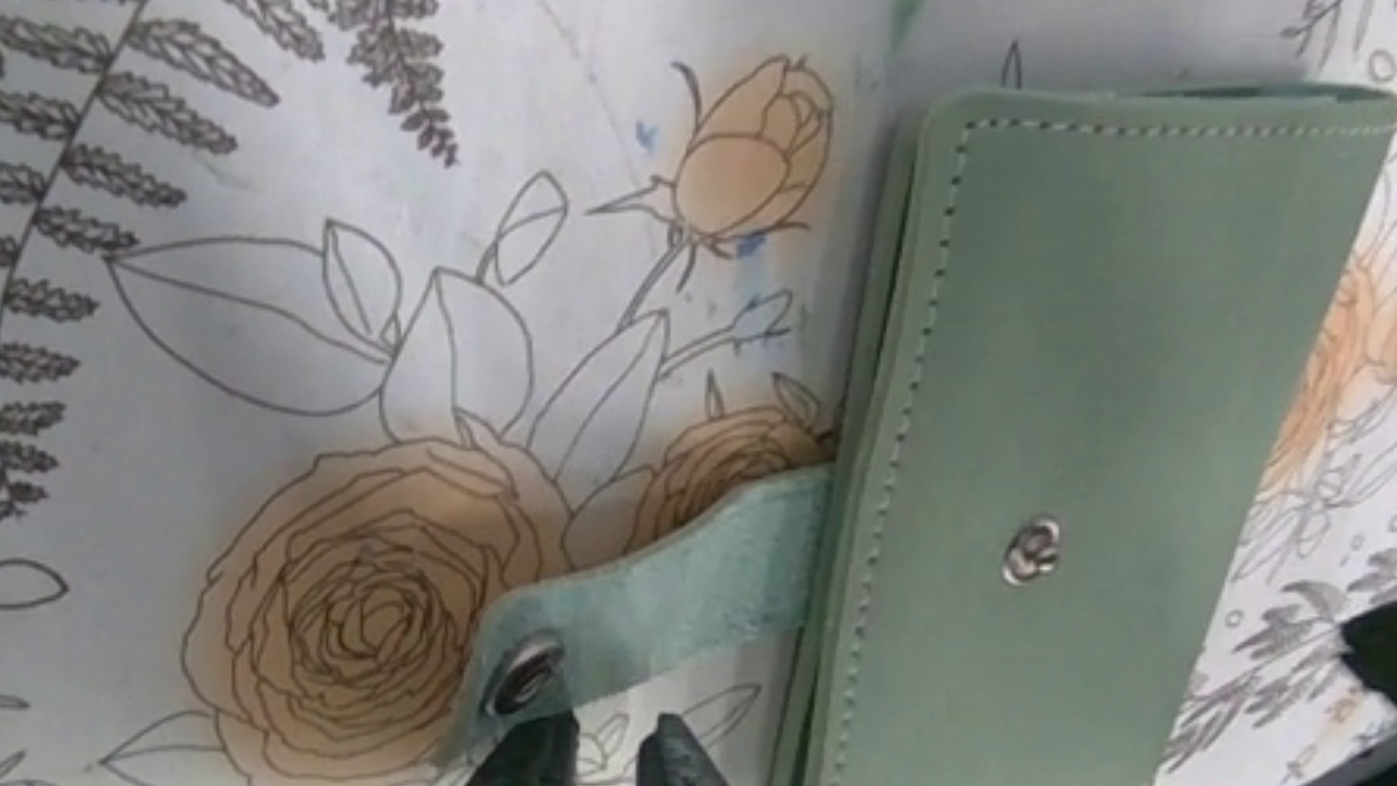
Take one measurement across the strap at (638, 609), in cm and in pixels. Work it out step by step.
True span: about 4.4 cm
Opposite edges: (465, 680), (818, 536)
Span in the image = sqrt((818 - 465)^2 + (680 - 536)^2) = 381 px
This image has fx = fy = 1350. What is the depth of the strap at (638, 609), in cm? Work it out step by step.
Distance from the camera = focal length * true span / span in the image = 1350 * 4.4 / 381 = 15.6 cm
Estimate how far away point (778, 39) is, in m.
0.123
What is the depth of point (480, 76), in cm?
10.9
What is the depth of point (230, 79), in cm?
9.8
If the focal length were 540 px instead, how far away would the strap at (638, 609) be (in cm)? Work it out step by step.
Distance from the camera = focal length * true span / span in the image = 540 * 4.4 / 381 = 6.2 cm
